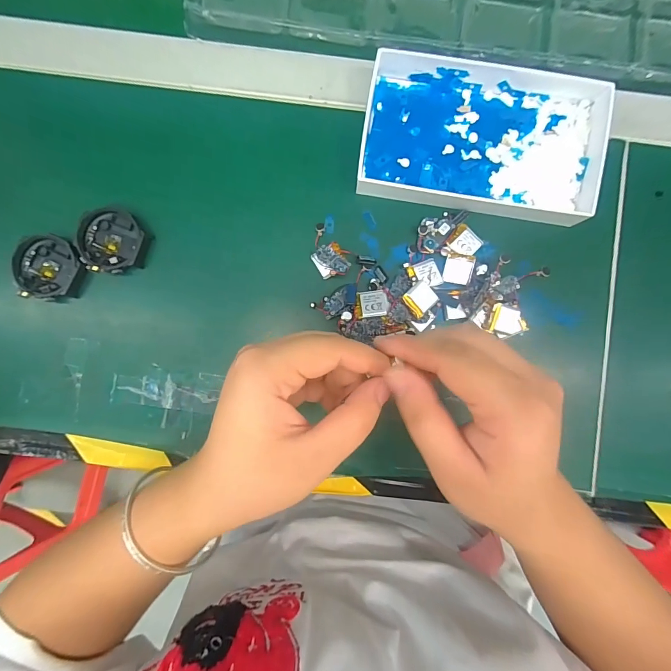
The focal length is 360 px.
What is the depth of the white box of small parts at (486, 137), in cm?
27.3
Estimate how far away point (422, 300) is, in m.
0.266
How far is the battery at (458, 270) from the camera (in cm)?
27.6
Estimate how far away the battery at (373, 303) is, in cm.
26.8
